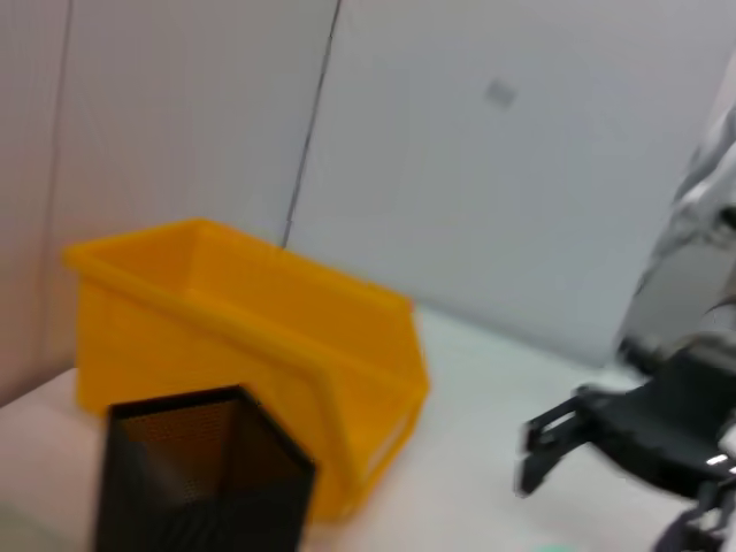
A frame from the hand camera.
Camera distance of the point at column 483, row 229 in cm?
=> Maybe 78.0 cm.
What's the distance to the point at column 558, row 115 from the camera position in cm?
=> I'd say 72.5 cm.
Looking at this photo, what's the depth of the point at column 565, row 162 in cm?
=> I'd say 73.6 cm.
